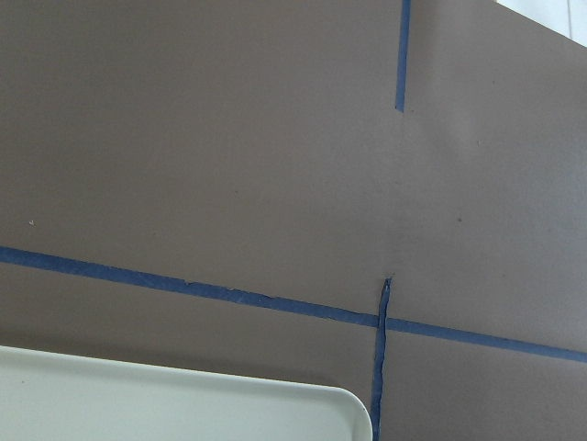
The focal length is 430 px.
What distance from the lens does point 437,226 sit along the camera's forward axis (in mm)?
406

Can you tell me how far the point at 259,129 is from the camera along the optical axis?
1.187 ft

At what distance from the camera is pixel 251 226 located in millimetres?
341

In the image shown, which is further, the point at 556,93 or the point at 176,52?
the point at 556,93

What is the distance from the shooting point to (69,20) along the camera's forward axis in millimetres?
325

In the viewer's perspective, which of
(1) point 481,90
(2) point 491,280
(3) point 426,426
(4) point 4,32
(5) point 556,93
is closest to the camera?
(4) point 4,32

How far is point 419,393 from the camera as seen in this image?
36.1cm

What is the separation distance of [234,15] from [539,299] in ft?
1.325

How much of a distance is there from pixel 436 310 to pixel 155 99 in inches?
11.80

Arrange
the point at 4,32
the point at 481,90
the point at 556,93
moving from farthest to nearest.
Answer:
the point at 556,93, the point at 481,90, the point at 4,32

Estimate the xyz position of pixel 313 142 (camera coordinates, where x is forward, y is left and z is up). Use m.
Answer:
(0.377, -0.017, 0.070)

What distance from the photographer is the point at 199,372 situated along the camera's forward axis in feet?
0.977

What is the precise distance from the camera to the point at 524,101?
488 millimetres

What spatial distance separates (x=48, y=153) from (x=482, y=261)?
1.267ft

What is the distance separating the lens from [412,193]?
40.3 cm

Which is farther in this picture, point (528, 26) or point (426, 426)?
point (528, 26)

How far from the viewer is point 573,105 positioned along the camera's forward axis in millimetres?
519

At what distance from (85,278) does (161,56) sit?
7.27 inches

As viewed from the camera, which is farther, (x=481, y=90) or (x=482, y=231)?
(x=481, y=90)

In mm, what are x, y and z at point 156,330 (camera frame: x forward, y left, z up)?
(299, 96, -76)

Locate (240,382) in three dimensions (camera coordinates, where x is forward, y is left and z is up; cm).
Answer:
(30.8, 3.8, -11.6)

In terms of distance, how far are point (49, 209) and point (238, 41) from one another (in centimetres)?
20.7

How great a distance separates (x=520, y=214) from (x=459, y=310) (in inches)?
5.29
